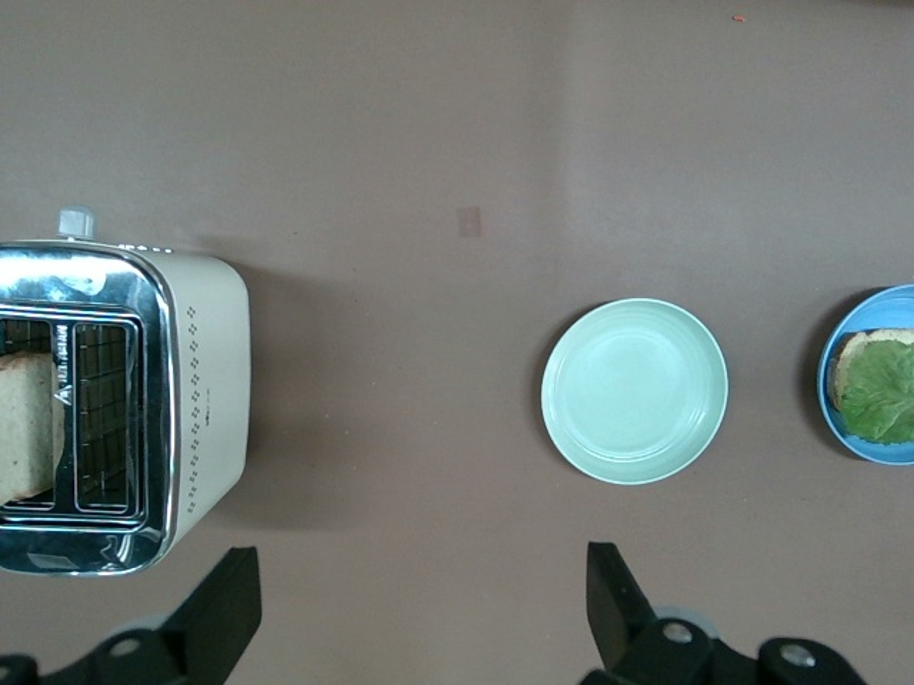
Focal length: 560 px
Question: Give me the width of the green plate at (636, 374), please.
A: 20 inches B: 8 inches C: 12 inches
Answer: B

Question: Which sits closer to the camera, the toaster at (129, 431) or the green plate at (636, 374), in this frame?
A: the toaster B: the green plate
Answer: A

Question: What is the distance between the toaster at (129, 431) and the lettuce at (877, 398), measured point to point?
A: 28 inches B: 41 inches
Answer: A

